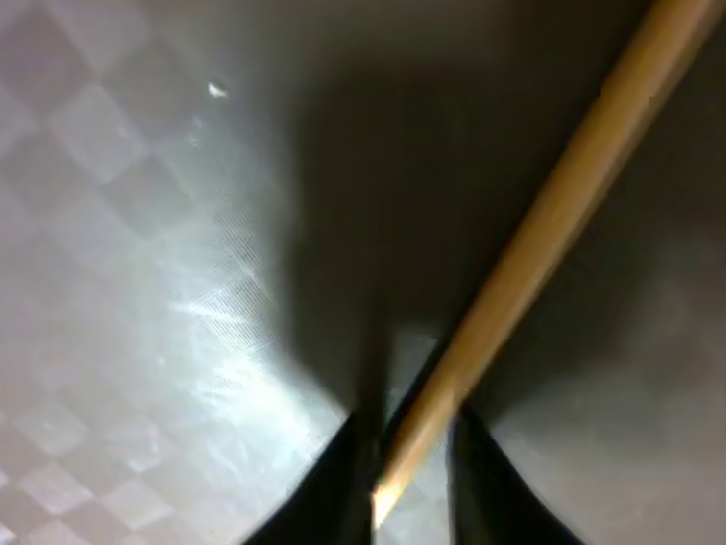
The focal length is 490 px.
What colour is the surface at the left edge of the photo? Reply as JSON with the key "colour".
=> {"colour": "grey"}
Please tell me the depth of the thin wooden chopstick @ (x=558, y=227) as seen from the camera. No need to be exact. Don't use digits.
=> eight centimetres
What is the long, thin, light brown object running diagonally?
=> A thin wooden stick
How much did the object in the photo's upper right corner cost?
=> Can't tell from the photo
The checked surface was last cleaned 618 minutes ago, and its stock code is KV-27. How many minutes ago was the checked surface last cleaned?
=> The checked surface was last cleaned 618 minutes ago.
